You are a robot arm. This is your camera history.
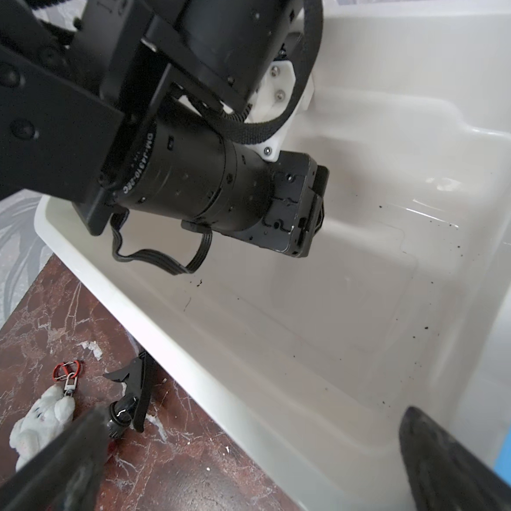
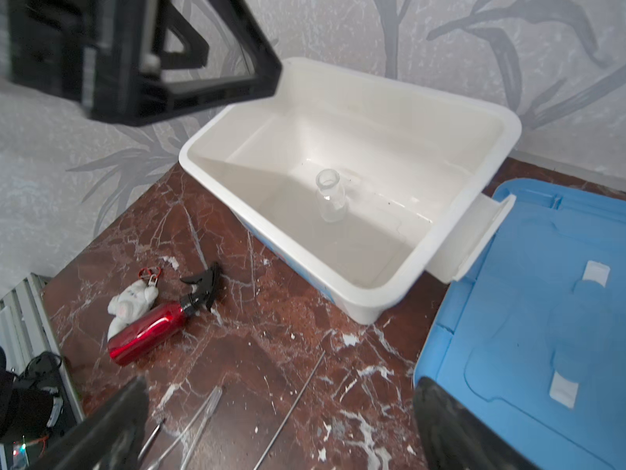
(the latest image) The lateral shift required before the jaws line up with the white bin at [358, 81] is 11.1 centimeters right.
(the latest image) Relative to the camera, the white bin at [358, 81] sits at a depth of 34.3 centimeters.
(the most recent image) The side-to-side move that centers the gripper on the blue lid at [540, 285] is 32.1 centimeters right.
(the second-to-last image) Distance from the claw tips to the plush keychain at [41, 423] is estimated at 36.1 centimeters.
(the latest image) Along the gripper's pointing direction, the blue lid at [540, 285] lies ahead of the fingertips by 19.4 centimeters.
